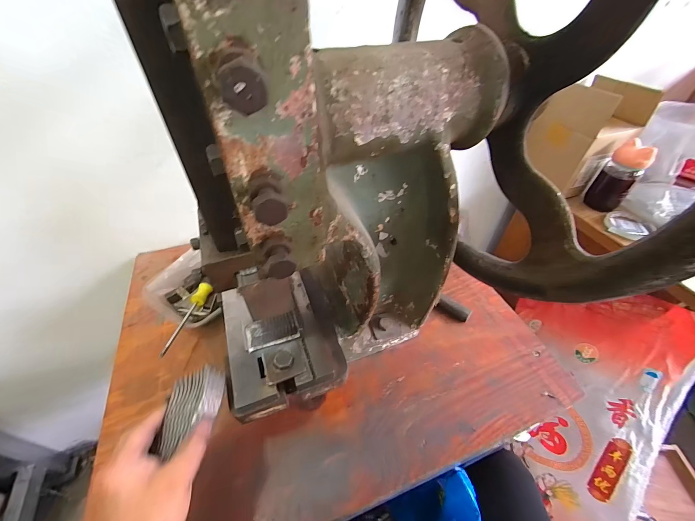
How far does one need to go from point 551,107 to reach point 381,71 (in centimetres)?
76.7

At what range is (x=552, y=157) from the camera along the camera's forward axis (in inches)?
28.49

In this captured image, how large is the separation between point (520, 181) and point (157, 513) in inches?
16.15

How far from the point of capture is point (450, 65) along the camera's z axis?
0.221 meters

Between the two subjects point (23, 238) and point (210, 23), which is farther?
point (23, 238)

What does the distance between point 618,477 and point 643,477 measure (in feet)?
0.148

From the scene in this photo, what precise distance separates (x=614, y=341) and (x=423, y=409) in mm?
561

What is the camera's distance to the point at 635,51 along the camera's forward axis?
760mm

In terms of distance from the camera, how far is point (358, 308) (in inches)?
14.11

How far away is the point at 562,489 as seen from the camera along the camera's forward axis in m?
0.671

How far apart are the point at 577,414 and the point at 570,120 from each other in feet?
2.199

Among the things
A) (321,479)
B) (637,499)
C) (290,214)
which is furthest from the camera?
(637,499)

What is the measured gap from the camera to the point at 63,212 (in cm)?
54.9

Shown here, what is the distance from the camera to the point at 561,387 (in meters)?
0.398

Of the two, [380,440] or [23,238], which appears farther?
[23,238]

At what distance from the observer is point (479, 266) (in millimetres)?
365

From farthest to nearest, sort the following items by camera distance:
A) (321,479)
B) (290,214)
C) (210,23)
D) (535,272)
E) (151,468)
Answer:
1. (321,479)
2. (535,272)
3. (151,468)
4. (290,214)
5. (210,23)

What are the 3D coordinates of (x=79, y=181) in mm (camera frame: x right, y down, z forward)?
(-486, -143, 533)

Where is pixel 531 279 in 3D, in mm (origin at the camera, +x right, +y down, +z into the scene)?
(184, 19, 293)

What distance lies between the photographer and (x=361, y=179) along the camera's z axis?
0.283 metres

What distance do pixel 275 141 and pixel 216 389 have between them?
0.815 feet

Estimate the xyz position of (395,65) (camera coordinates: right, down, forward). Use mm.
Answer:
(34, -139, 209)

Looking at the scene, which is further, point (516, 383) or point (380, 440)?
point (516, 383)
